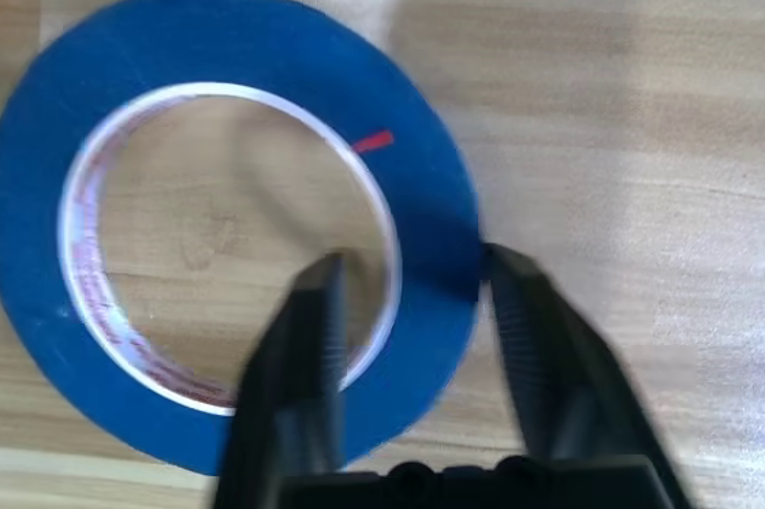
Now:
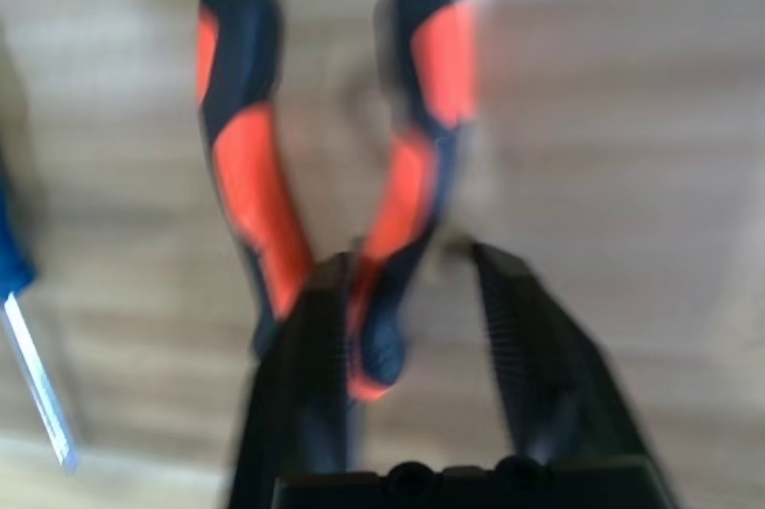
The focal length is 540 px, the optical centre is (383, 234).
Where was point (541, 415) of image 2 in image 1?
on the gripper
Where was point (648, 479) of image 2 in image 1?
on the gripper
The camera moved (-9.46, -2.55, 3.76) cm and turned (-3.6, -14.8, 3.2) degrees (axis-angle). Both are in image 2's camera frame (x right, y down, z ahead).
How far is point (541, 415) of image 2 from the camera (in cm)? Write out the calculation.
Match in image 1: it moves with the camera, so can't triangulate
Depth ≈ 8.6 cm
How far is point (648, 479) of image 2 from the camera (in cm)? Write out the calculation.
Match in image 1: it moves with the camera, so can't triangulate
Depth ≈ 6.5 cm
